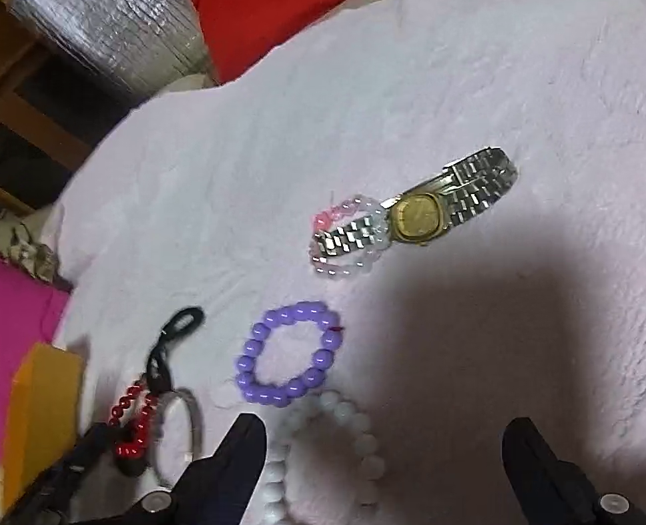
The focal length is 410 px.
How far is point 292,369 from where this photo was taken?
0.189 m

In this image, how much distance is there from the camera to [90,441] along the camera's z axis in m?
0.220

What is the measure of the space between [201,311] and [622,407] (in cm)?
23.6

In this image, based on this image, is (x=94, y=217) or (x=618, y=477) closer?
(x=618, y=477)

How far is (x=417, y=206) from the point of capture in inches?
7.42

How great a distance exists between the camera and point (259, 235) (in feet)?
0.860

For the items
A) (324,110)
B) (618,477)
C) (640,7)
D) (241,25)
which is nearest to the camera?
(618,477)

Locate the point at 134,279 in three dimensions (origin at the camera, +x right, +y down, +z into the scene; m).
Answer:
(-0.196, 0.013, 0.395)

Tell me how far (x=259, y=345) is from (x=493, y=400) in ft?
0.403

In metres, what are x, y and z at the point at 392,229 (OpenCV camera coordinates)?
(0.033, -0.016, 0.192)

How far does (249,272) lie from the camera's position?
0.817ft

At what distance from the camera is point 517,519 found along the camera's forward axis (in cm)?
9.9

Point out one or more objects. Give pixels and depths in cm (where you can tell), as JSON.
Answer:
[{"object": "white bead bracelet", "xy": [365, 441]}, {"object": "pink bead bracelet", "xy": [336, 213]}, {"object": "purple bead bracelet", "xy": [289, 354]}, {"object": "gold-faced watch", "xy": [422, 213], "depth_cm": 18.5}]

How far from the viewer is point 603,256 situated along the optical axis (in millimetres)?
123

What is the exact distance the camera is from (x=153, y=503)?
0.070m

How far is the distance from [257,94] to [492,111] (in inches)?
12.01

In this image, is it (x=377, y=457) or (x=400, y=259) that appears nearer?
(x=377, y=457)

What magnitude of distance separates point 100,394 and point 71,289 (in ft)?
1.619
